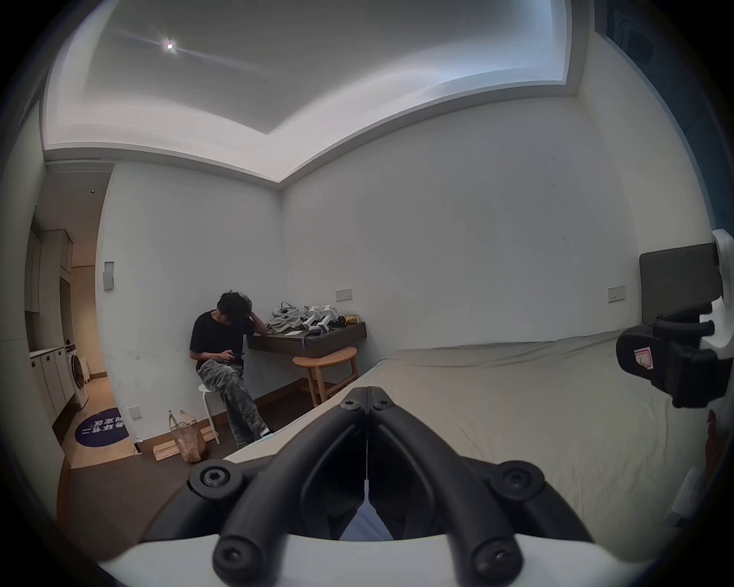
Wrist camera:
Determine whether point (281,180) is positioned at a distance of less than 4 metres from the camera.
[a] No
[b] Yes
b
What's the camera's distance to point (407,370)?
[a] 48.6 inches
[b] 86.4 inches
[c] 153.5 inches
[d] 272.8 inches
a
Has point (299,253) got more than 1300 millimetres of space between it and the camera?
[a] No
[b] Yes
b
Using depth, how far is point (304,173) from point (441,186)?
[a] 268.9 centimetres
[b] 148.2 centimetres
b
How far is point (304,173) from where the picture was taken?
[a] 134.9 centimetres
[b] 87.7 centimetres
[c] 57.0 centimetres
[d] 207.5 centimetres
d
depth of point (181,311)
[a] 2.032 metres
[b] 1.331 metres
b
